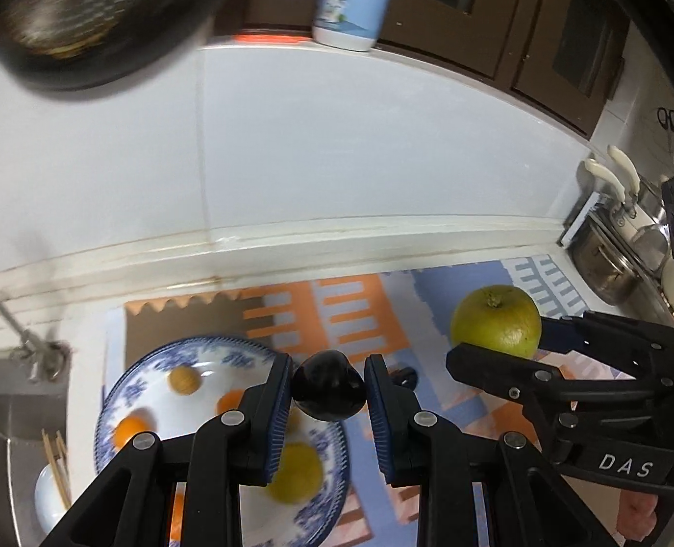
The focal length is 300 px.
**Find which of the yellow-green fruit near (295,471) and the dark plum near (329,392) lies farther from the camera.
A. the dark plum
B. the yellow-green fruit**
B. the yellow-green fruit

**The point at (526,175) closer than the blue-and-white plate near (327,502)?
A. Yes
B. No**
B. No

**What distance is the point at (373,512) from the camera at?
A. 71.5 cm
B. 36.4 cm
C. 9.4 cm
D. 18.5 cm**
D. 18.5 cm

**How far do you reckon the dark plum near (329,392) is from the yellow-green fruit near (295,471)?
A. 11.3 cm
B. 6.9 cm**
A. 11.3 cm

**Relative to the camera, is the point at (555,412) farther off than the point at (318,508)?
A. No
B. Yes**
A. No

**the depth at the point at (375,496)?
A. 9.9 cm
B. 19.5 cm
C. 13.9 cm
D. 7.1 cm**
B. 19.5 cm

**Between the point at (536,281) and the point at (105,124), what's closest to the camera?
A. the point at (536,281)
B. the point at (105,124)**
B. the point at (105,124)

